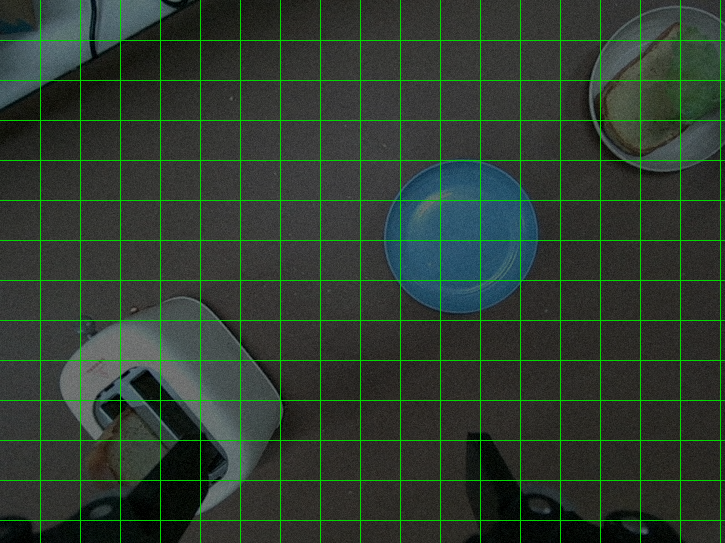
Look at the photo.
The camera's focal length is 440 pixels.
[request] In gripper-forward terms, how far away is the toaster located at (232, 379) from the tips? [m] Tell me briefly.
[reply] The toaster located at (232, 379): 0.348m.
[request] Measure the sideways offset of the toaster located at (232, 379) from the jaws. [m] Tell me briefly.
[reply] Estimate: 0.149m left.
